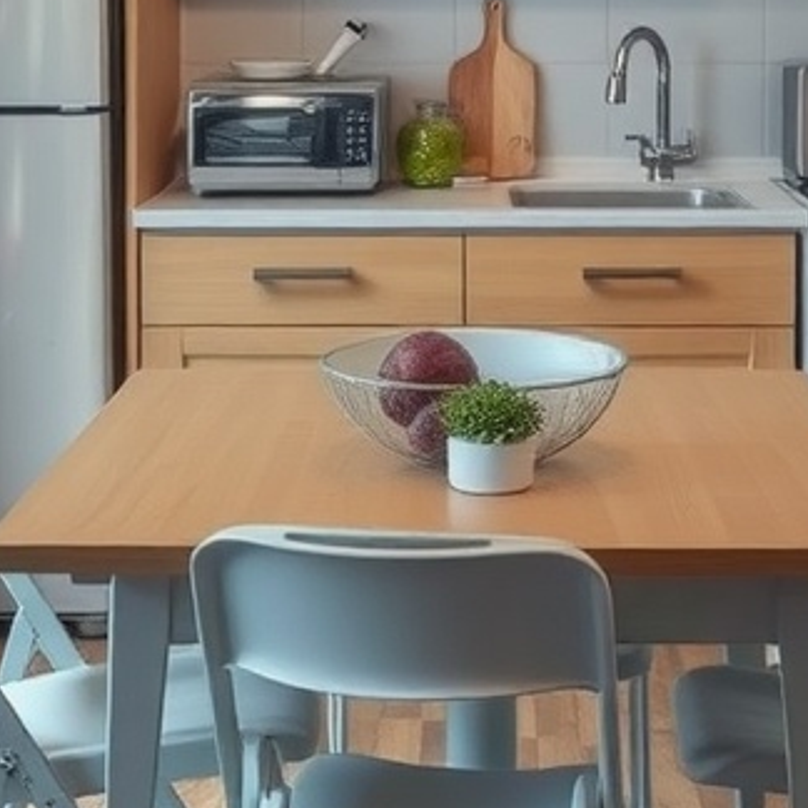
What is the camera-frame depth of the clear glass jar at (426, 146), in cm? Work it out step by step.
Edges: (429, 103), (429, 190)
True size across the line of sight ≈ 17.8 cm
Apparent size = 190 - 103 = 87 px
Focal length ≈ 2470 px
Distance = focal length · true size / apparent size = 2470 · 17.8 / 87 = 505.4 cm
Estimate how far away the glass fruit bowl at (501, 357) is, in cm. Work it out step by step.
Edges: (329, 388), (627, 363)
True size across the line of sight ≈ 32.4 cm
Apparent size = √((627 - 329)² + (388 - 363)²) = 299 px
Distance = focal length · true size / apparent size = 2470 · 32.4 / 299 = 267.7 cm
